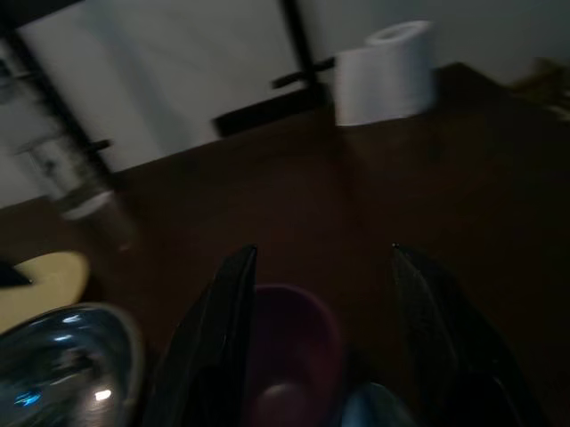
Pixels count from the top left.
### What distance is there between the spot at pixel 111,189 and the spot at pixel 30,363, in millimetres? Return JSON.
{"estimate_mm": 346}

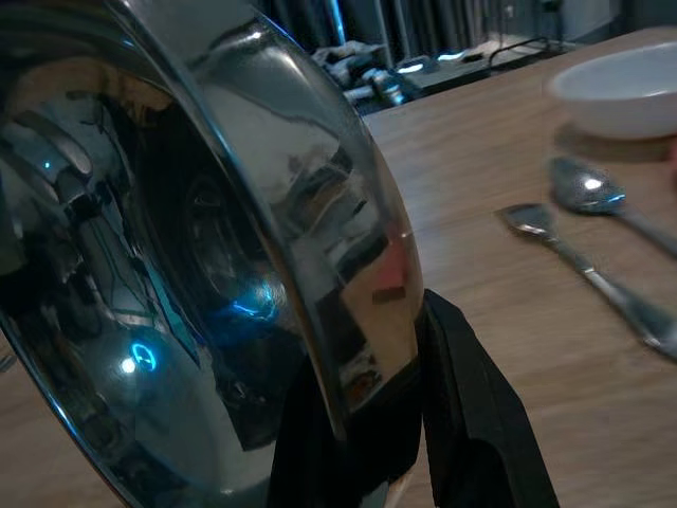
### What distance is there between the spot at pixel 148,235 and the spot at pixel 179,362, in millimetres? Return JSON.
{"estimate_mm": 51}

